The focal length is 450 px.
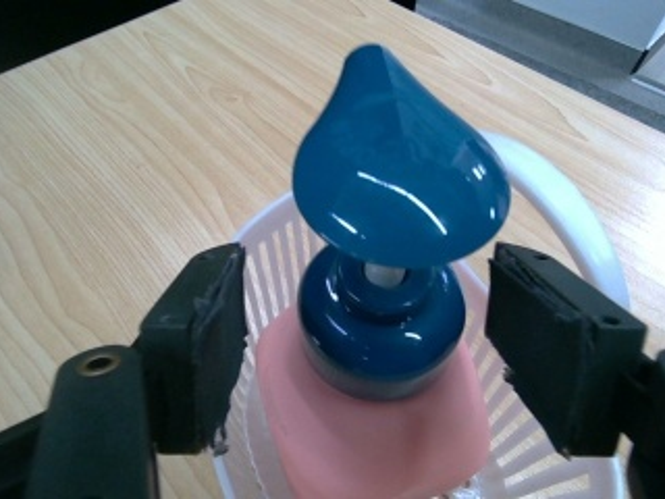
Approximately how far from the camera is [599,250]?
0.093 metres

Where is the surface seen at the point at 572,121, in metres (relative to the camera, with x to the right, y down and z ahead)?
(0.176, -0.094, 0.332)

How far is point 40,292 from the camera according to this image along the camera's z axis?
0.251 m

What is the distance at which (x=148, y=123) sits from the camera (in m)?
0.335

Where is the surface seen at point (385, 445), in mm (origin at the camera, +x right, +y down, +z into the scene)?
(13, 49, 113)

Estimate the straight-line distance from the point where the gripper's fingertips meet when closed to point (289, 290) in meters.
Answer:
0.078

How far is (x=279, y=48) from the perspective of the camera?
390 mm

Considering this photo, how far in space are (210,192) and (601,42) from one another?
1.551 meters

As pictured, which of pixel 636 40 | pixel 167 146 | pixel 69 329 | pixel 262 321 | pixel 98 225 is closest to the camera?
pixel 262 321

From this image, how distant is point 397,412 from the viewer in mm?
111

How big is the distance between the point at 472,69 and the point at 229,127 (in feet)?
0.668

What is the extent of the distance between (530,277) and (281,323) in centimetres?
7.5

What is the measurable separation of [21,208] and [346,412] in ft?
0.911

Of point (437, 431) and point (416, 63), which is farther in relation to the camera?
point (416, 63)

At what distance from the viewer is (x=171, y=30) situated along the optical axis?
409mm

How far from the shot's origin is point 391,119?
6.0 centimetres

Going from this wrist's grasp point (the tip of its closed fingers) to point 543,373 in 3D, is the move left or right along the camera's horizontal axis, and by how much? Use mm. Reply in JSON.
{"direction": "right", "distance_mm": 30}

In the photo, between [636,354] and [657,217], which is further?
[657,217]

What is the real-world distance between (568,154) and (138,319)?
0.968 feet

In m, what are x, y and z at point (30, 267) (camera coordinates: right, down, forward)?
(-0.178, 0.010, 0.261)

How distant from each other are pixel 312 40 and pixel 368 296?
37.5 cm

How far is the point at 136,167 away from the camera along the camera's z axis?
0.308 m

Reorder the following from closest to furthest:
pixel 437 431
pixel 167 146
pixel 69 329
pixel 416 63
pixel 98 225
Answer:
pixel 437 431 < pixel 69 329 < pixel 98 225 < pixel 167 146 < pixel 416 63

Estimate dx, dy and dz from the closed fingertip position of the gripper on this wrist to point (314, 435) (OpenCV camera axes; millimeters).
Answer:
(-12, 40, 4)

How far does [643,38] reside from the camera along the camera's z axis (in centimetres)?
132.9

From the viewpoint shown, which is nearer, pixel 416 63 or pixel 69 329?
pixel 69 329

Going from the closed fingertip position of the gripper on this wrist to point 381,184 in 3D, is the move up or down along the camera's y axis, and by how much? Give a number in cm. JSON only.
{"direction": "up", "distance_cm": 1.7}
